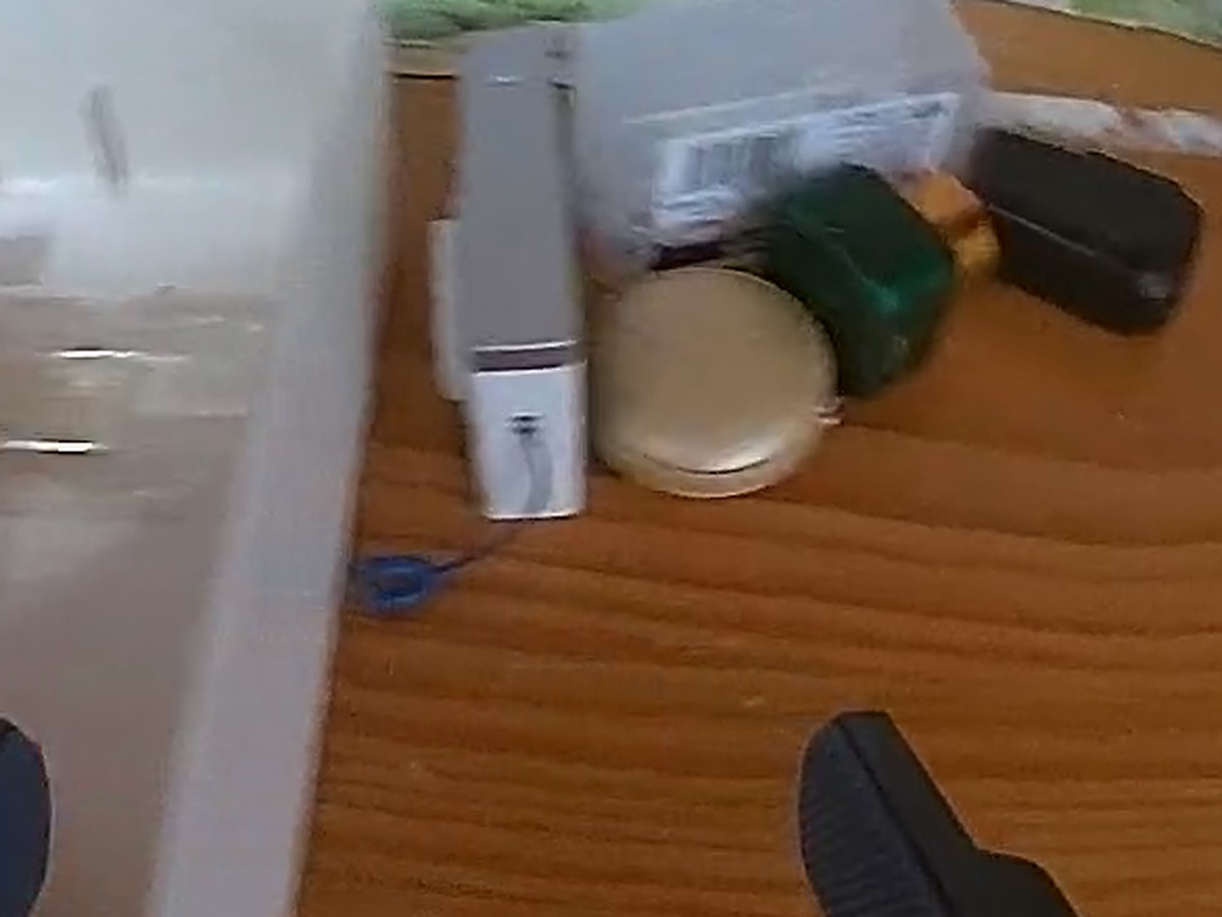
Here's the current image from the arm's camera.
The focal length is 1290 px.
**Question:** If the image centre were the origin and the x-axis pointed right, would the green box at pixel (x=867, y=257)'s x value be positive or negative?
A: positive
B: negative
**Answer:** A

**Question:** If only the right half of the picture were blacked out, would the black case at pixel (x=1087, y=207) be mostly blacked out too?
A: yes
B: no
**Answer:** A

